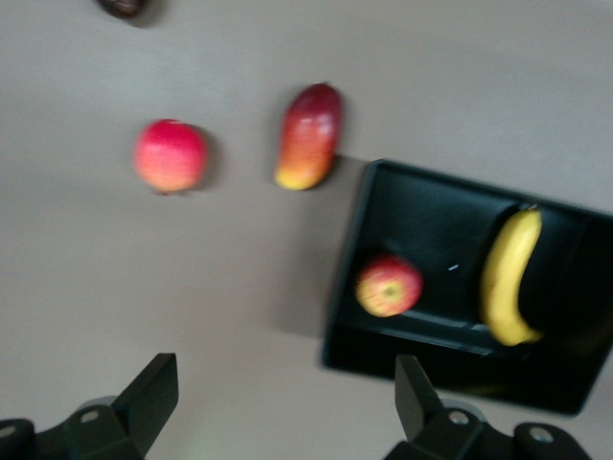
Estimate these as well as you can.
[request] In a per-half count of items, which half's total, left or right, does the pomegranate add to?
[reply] left
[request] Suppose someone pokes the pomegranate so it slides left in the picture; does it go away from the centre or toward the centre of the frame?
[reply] away from the centre
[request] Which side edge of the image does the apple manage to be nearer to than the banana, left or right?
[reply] left
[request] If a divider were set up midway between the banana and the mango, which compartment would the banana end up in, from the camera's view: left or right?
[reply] right
